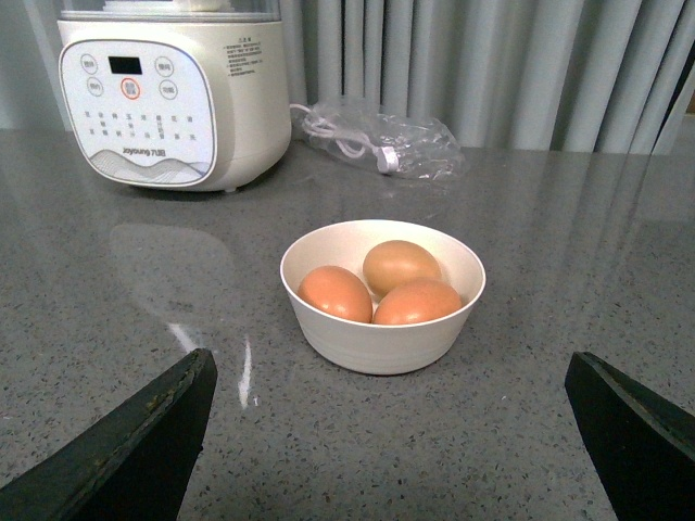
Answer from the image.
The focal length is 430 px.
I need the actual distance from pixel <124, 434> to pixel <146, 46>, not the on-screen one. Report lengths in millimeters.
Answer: It comes to 383 millimeters.
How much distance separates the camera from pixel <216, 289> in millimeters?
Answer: It's roughly 310 millimeters from the lens.
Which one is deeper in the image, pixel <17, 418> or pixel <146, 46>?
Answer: The farther one is pixel <146, 46>.
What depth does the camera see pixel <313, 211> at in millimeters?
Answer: About 432 millimeters from the camera.
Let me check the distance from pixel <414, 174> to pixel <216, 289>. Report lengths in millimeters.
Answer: My estimate is 296 millimeters.
